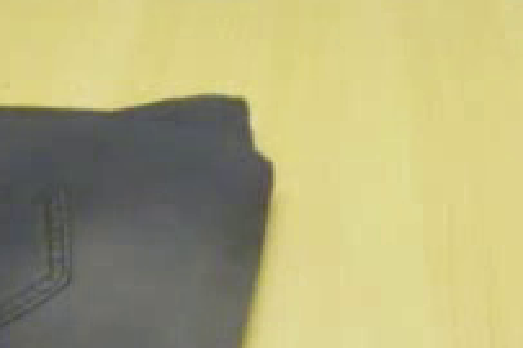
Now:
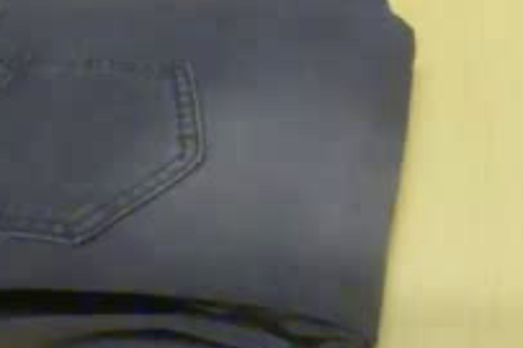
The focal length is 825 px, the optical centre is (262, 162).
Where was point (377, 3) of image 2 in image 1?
[242, 138]
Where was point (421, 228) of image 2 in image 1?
[272, 342]
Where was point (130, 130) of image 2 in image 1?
[5, 247]
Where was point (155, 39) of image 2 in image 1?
[33, 161]
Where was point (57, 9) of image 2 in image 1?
out of view
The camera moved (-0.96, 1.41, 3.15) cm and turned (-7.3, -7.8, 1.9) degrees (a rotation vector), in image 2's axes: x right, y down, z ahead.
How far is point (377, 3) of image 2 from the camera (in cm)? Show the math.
Match in image 1: (242, 138)
Lens distortion: too large to triangulate
Estimated depth ≈ 38.6 cm
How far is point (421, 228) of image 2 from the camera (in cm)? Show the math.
Match in image 1: (272, 342)
Lens distortion: too large to triangulate
Estimated depth ≈ 33.6 cm
